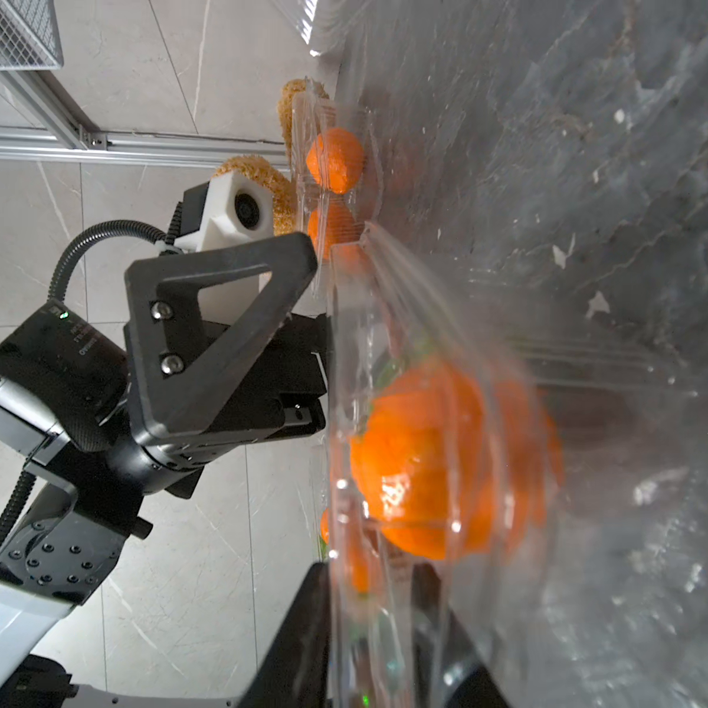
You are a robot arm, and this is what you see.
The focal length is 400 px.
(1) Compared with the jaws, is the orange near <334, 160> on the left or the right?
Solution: left
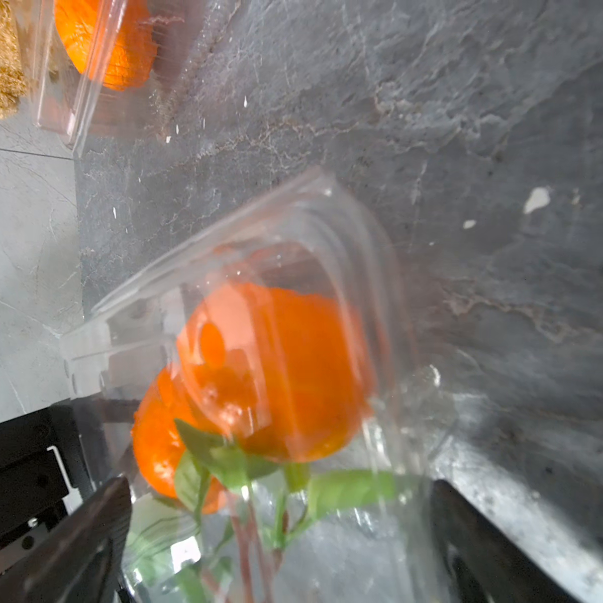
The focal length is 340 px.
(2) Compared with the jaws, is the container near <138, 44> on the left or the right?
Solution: left
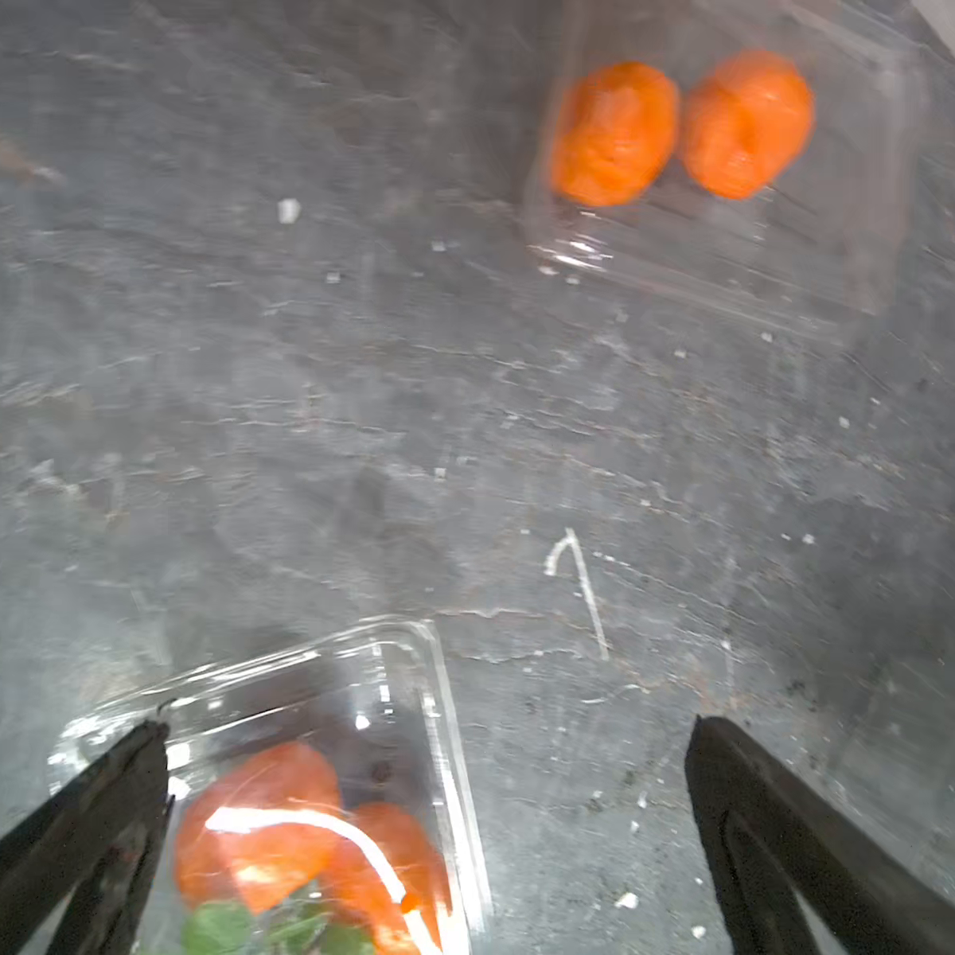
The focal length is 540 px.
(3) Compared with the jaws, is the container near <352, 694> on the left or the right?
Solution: left
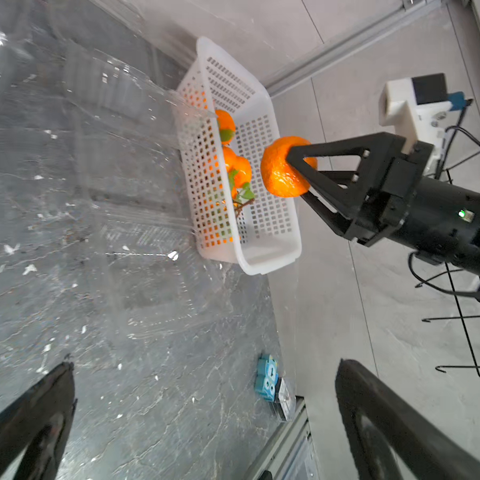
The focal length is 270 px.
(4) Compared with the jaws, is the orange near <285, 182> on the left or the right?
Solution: right
